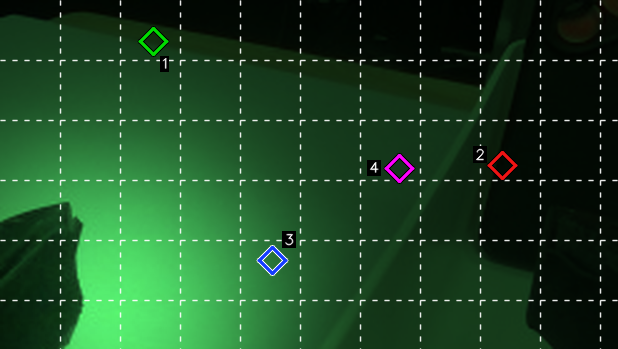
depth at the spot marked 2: 27 centimeters.
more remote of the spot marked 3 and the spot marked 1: The spot marked 1.
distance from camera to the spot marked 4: 36 centimeters.
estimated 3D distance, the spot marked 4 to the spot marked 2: 10 centimeters.
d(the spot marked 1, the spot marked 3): 41 centimeters.
